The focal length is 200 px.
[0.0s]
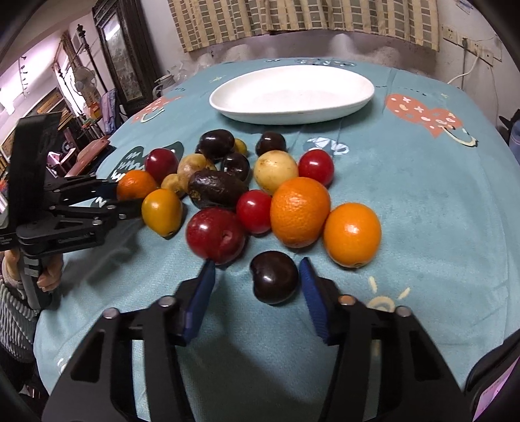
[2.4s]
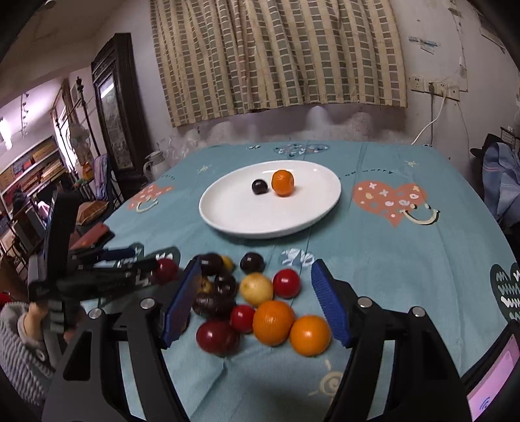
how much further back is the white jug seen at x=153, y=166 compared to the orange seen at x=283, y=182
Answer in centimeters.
65.7
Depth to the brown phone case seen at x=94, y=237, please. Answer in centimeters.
35.1
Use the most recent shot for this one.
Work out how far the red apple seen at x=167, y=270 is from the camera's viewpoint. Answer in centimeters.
24.1
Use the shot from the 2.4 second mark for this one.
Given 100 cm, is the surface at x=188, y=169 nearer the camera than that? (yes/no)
Yes
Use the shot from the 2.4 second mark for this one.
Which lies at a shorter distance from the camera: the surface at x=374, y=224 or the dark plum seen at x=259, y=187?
surface at x=374, y=224
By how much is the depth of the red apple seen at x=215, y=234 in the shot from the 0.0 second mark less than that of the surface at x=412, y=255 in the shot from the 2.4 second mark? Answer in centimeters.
7.7
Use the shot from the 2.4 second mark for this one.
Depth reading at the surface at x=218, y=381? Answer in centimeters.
13.5
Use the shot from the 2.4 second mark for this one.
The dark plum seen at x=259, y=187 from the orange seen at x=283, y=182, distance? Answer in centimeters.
5.9
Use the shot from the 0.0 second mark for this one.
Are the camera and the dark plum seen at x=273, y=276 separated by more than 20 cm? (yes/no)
No
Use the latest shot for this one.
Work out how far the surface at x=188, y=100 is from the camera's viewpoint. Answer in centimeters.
106.3
